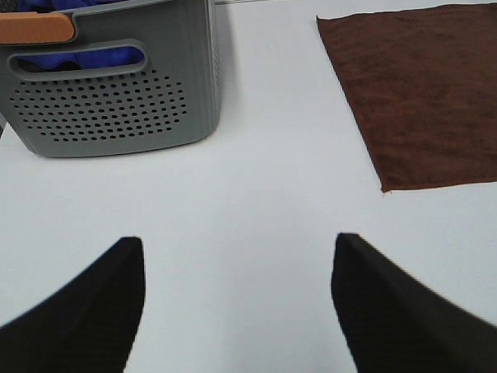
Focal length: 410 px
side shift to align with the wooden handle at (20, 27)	left 0.17 m
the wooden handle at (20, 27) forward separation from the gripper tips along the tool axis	0.26 m
